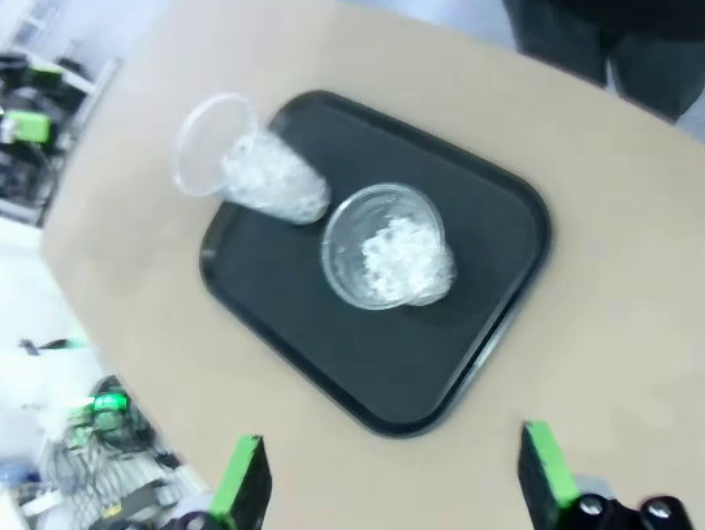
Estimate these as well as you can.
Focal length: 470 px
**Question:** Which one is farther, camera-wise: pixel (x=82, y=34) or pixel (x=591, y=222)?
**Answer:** Pixel (x=82, y=34).

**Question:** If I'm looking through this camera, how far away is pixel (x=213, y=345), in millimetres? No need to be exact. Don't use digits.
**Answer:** Five hundred fifty-nine millimetres.

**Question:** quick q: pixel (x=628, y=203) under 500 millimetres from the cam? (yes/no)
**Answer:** Yes.

